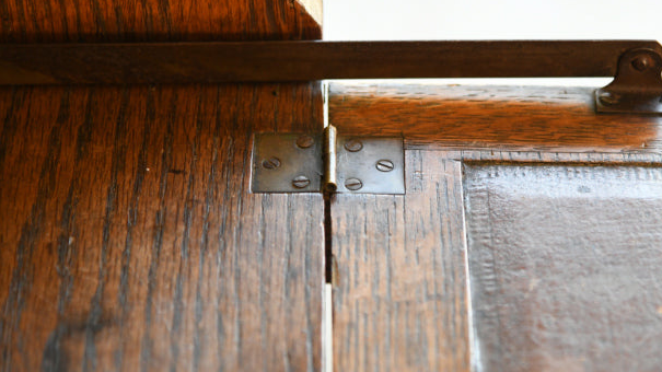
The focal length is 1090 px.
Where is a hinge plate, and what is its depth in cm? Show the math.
Location: (311, 164)
Edges: (251, 162), (403, 165)
Size in the image = sqrt((403 - 251)**2 + (165 - 162)**2) = 152 px
Real size ~ 6.4 cm
Depth = focal length * real size / size in the image = 1090 * 6.4 / 152 = 45.9 cm
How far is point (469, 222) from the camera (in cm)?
45.0
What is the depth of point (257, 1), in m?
0.464
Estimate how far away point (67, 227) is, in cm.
43.7
